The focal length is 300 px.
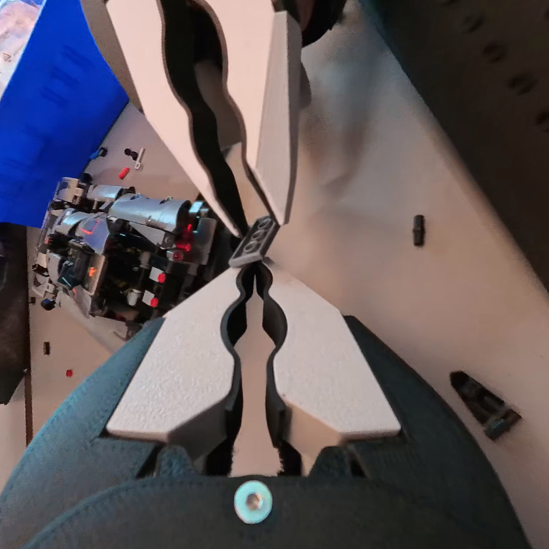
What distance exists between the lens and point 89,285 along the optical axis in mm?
168

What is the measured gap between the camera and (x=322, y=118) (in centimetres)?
22.3

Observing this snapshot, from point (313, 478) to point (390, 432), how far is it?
2.1 cm

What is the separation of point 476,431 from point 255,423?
12.5 centimetres

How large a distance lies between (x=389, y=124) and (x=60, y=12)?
0.305 metres

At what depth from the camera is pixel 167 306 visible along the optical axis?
18.9 cm

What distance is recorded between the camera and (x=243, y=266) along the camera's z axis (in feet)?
0.397

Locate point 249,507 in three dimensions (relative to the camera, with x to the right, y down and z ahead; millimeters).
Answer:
(-5, 40, 49)

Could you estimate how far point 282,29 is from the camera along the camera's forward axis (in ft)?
0.317

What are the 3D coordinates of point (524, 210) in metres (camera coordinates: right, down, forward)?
(0.109, -0.027, 0.143)

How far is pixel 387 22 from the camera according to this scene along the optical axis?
0.196 meters

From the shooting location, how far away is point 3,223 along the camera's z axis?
437 millimetres

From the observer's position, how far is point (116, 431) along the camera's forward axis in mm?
60

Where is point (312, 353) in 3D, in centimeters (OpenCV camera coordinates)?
(1.0, 2.2, 8.2)

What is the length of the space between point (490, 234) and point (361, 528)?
15.8 centimetres

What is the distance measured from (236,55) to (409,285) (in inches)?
5.34

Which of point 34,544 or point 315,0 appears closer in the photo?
point 34,544

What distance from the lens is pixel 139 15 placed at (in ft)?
0.377

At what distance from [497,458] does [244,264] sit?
0.144 metres
